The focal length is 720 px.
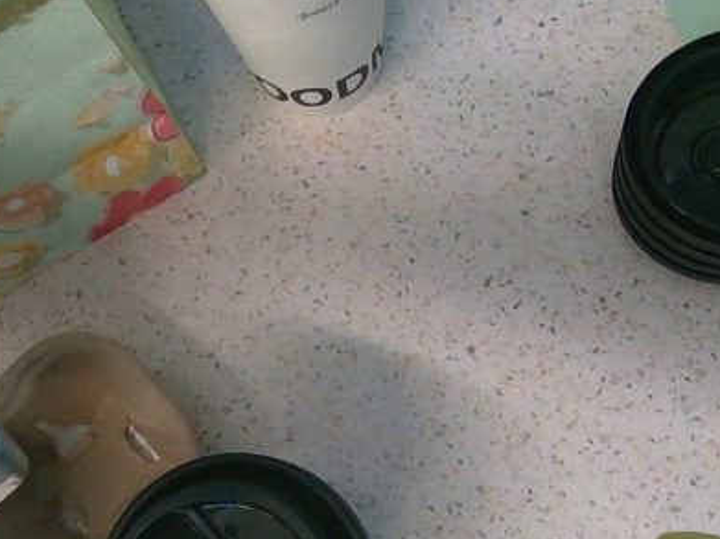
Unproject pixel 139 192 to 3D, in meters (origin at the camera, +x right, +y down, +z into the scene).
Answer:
(-0.105, -0.037, 0.338)

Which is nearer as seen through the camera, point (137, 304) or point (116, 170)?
point (116, 170)

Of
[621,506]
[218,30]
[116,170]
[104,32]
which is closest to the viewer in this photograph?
[104,32]

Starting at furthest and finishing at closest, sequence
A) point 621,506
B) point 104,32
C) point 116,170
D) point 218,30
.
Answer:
point 218,30, point 116,170, point 621,506, point 104,32

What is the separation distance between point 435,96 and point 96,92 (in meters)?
0.162

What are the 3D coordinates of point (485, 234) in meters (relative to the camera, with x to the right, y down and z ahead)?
(0.056, -0.015, 0.330)

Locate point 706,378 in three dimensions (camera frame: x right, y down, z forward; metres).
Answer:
(0.139, 0.044, 0.299)

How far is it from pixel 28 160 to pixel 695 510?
0.296 metres

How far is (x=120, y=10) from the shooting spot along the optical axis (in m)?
0.398

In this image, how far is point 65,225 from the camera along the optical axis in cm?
33.0

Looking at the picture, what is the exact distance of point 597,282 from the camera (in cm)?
31.7

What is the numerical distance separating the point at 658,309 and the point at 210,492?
0.667ft

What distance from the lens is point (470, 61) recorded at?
360 millimetres

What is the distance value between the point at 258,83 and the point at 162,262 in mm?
105

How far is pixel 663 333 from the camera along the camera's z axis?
0.307 meters

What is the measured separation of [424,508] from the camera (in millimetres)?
294

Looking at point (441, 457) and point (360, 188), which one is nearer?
point (441, 457)

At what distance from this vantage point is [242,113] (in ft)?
1.205

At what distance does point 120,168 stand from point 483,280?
0.554ft

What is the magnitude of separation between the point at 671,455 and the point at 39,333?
0.941ft

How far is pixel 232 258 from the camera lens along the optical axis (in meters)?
0.341

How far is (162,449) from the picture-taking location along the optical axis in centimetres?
29.5

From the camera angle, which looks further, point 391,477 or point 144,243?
point 144,243
